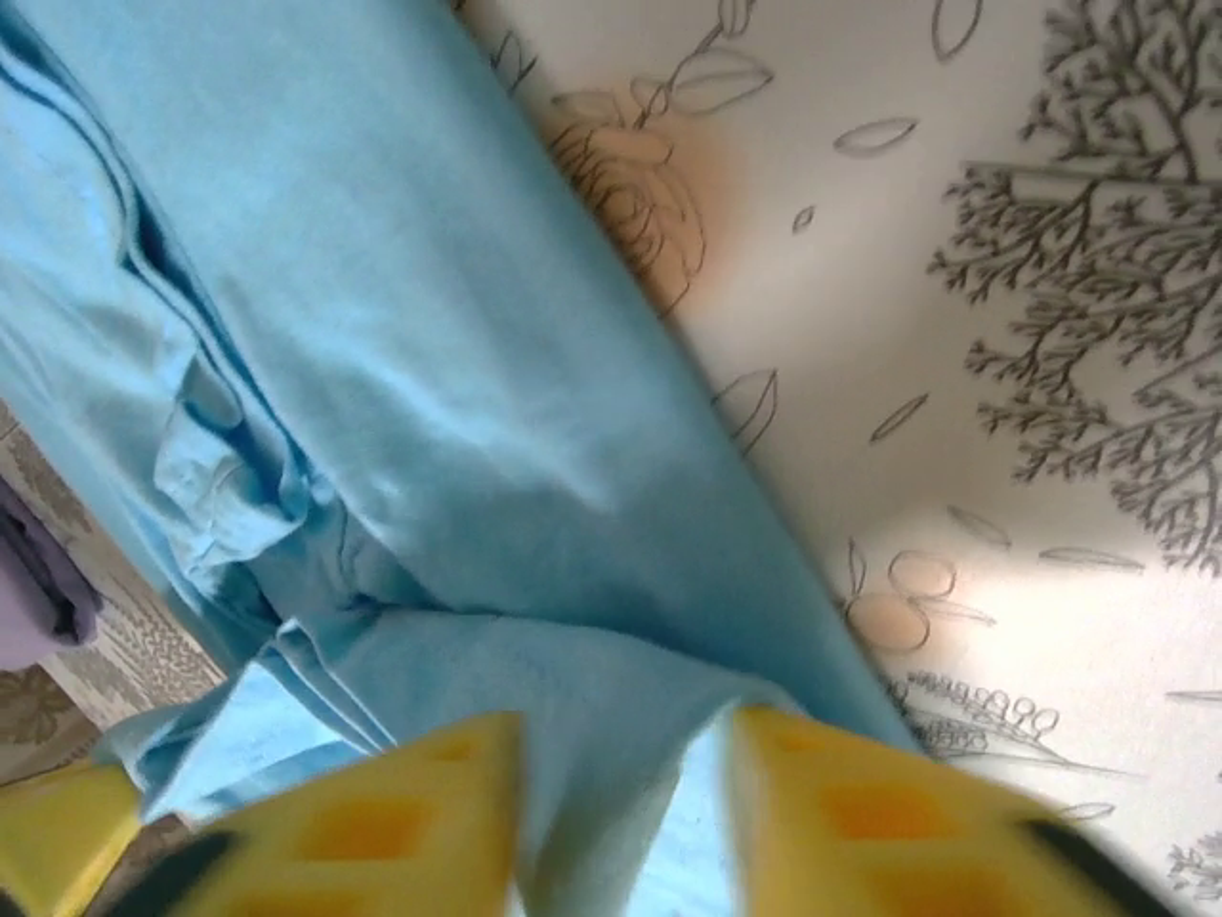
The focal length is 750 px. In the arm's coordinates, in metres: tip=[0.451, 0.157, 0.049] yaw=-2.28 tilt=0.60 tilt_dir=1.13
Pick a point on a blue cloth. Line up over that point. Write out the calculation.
Blue cloth: pixel (401, 419)
Spot straight below the gripper: (678, 671)
Gap right in the image ≈ -0.058 m
Gap up in the image ≈ 0.019 m
Image right, in the arm's axes = (cos(yaw), sin(yaw)) = (cos(-2.28), sin(-2.28)) = (-0.651, -0.759)
Image up, in the arm's axes = (-sin(yaw), cos(yaw)) = (0.759, -0.651)
Move = gap right · image right + gap up · image up = -0.058 · (-0.651, -0.759) + 0.019 · (0.759, -0.651) = (0.052, 0.032) m
New position = tip + move = (0.451, 0.157) + (0.052, 0.032) = (0.503, 0.189) m
Length of the move = √(0.052² + 0.032²) = 0.061 m
Lined up already (within 0.02 m)? 0.061 ≥ 0.02, so no
